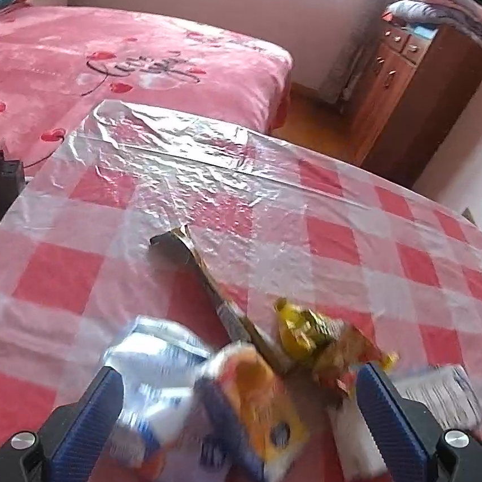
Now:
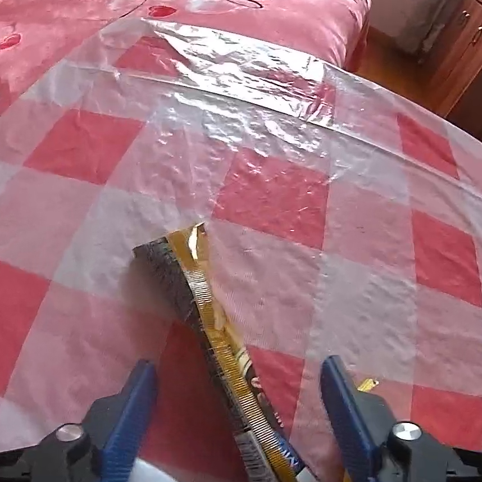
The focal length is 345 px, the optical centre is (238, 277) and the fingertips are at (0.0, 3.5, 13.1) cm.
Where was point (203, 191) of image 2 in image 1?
[182, 212]
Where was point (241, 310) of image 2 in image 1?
[210, 266]
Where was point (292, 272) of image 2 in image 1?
[236, 249]
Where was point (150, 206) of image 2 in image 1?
[154, 219]
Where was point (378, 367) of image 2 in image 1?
[290, 292]
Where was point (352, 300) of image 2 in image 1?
[271, 260]
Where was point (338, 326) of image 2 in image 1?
[264, 272]
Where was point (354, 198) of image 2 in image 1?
[268, 212]
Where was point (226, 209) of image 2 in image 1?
[196, 220]
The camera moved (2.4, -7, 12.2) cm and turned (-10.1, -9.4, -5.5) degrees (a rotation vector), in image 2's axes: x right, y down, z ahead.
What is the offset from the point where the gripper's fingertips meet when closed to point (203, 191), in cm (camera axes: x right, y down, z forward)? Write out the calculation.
In image 1: (182, 212)
Lens distortion: small
With the camera's turn undone = (182, 212) rotated by (10.1, 9.4, 5.5) degrees = (247, 145)
Disparity in y = 145 - 191 = -46 px
Pixels from centre = 145 - 277 = -132 px
Depth = (focal length × move down - pixels from centre × move ahead) / disparity = (345 × (-7) - (-132) × 12.2) / (-46) = (-2415 - (-1610.4)) / (-46) = -804.6 / (-46) = 17.5 cm
Right of the camera = (x - centre x) × depth / focal length = (203 - 238) × 17.5 / 345 = -1.8 cm
Down from the camera = (y - centre y) × depth / focal length = (191 - 277) × 17.5 / 345 = -4.4 cm
Offset = (right, down, depth) - fingertips = (-1.8, -4.4, 17.5) - (0.0, 3.5, 13.1) = (-1.8, -7.9, 4.4) cm
Between the fingers? no
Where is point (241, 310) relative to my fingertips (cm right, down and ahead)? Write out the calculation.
In image 1: (210, 266)
Lens distortion: small
With the camera's turn undone = (210, 266) rotated by (10.1, 9.4, 5.5) degrees = (271, 204)
Disparity in y = 204 - 310 = -106 px
Pixels from centre = 204 - 277 = -73 px
Depth = (focal length × move down - pixels from centre × move ahead) / disparity = (345 × (-7) - (-73) × 12.2) / (-106) = (-2415 - (-890.6)) / (-106) = -1524.4 / (-106) = 14.4 cm
Right of the camera = (x - centre x) × depth / focal length = (241 - 238) × 14.4 / 345 = 0.1 cm
Down from the camera = (y - centre y) × depth / focal length = (310 - 277) × 14.4 / 345 = 1.4 cm
Offset = (right, down, depth) - fingertips = (0.1, 1.4, 14.4) - (0.0, 3.5, 13.1) = (0.1, -2.1, 1.3) cm
Between the fingers? no
